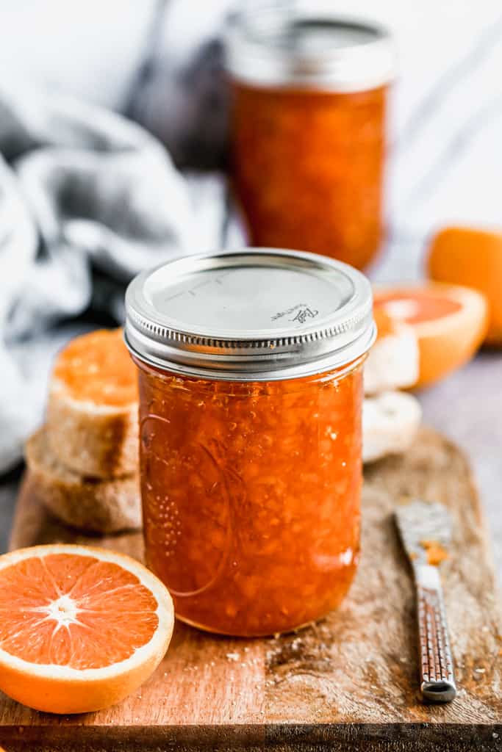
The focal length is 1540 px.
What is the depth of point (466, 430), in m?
0.729
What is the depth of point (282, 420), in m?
0.530
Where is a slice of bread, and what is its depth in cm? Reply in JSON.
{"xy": [95, 406], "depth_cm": 60.9}
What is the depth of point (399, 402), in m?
0.674
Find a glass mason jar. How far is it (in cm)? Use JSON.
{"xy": [252, 432], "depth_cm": 53.0}
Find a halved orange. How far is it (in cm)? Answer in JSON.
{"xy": [438, 323], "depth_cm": 73.4}
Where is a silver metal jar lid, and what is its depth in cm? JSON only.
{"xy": [249, 316], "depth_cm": 53.5}
